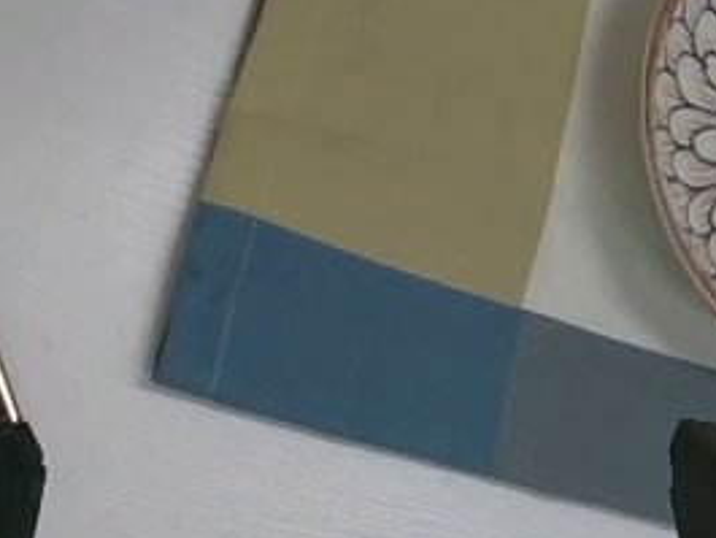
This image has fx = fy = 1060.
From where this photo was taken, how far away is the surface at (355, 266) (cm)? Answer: 39.2 cm.
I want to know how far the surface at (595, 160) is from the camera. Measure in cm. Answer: 42.8 cm.
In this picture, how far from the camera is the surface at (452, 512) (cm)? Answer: 39.8 cm.
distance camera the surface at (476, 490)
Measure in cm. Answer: 40.2 cm.
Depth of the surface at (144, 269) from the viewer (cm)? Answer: 37.1 cm.
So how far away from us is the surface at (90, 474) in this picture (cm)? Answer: 35.8 cm.
